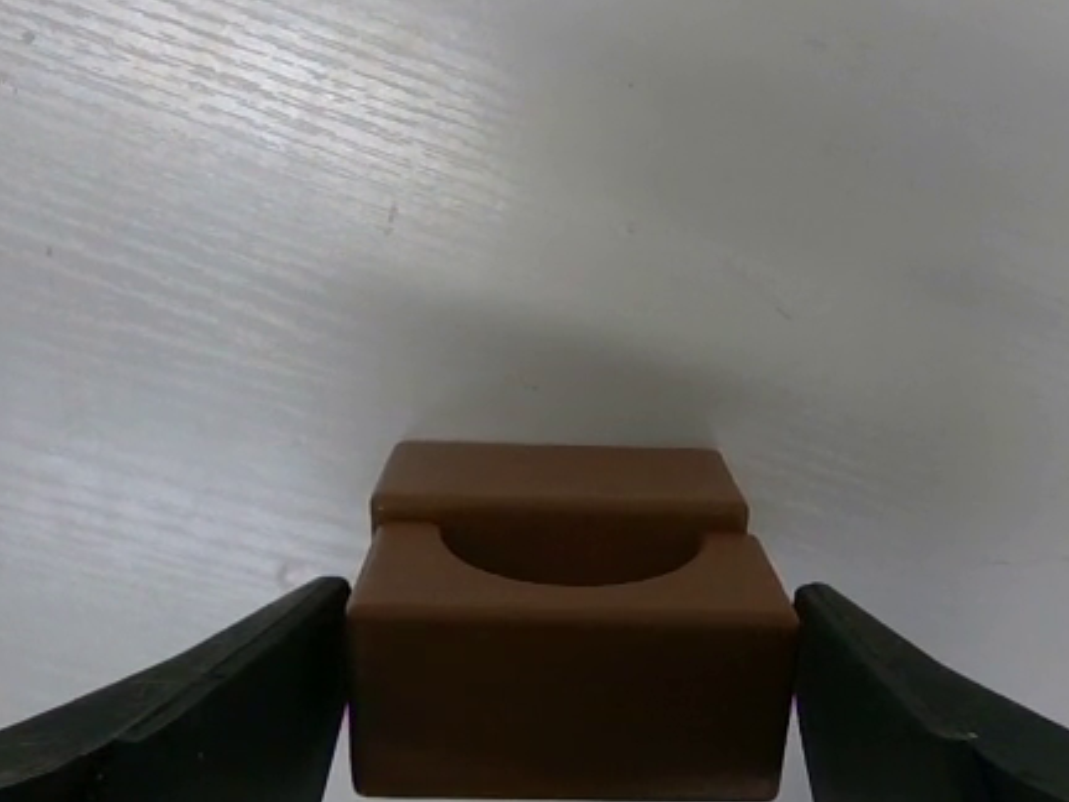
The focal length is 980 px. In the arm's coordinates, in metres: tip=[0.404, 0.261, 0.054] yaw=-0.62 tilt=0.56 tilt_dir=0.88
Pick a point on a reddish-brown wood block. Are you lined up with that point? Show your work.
Reddish-brown wood block: pixel (572, 679)
Where the gripper would land: (567, 602)
Offset right in the picture ≈ 0.000 m
Offset up in the picture ≈ 0.000 m
Picture right, in the arm's axes = (cos(yaw), sin(yaw)) = (cos(-0.62), sin(-0.62)) = (0.814, -0.581)
Picture up, in the arm's axes = (-sin(yaw), cos(yaw)) = (0.581, 0.814)
Move = offset right × picture right + offset up × picture up = 0.000 × (0.814, -0.581) + 0.000 × (0.581, 0.814) = (0.000, 0.000) m
Goal = tip + move = (0.404, 0.261) + (0.000, 0.000) = (0.404, 0.261) m
Length of the move = √(0.000² + 0.000²) = 0.000 m
Lined up (within 0.02 m)? 0.000 < 0.02, so yes
